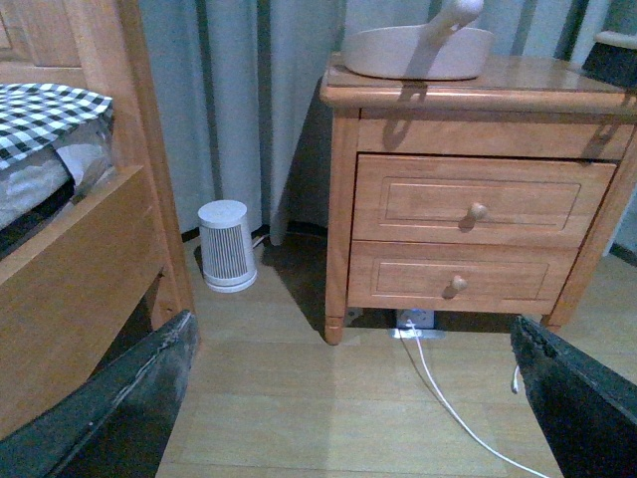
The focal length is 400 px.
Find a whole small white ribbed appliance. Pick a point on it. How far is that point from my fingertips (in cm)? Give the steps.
Where the fingertips would meet: at (352, 328), depth ≈ 10.2 cm
Whole small white ribbed appliance: at (226, 241), depth ≈ 88.0 cm
Forward = object depth - fingertip depth = 88.0 - 10.2 = 77.8 cm
Right of the fingertips ≈ -21.2 cm
Down from the fingertips ≈ -2.9 cm
Straight-line distance = √(forward² + right² + down²) = √(77.8² + (-21.2)² + (-2.9)²) = 80.7 cm
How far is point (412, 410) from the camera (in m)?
0.688
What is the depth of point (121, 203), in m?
0.487
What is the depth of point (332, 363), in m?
0.778
